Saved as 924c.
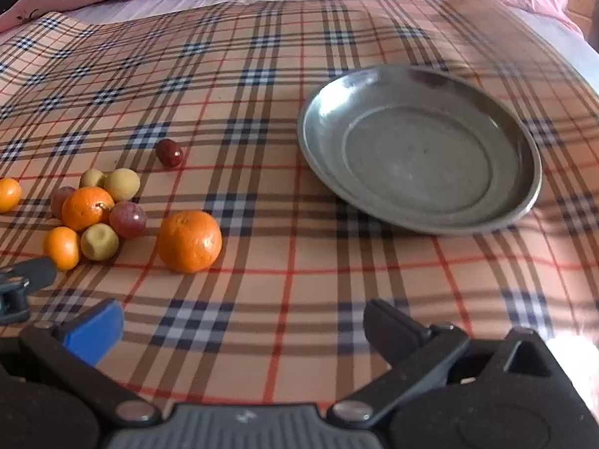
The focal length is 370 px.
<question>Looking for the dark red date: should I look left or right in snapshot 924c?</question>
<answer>left</answer>
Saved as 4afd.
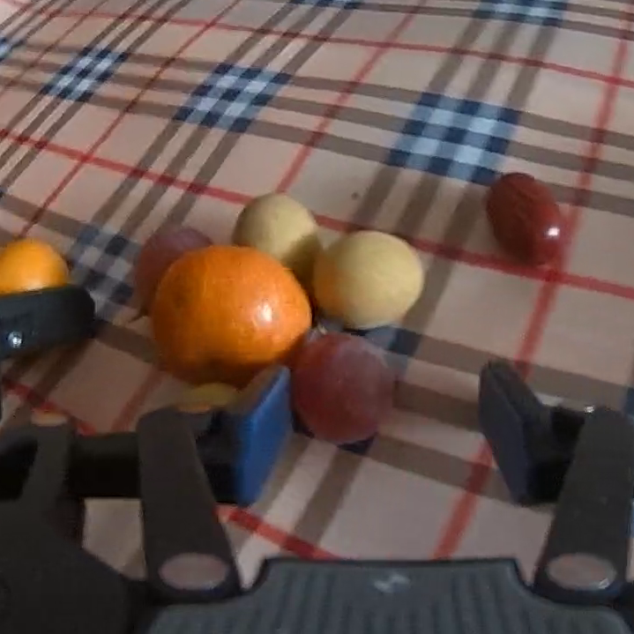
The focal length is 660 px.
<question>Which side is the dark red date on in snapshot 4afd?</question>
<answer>right</answer>
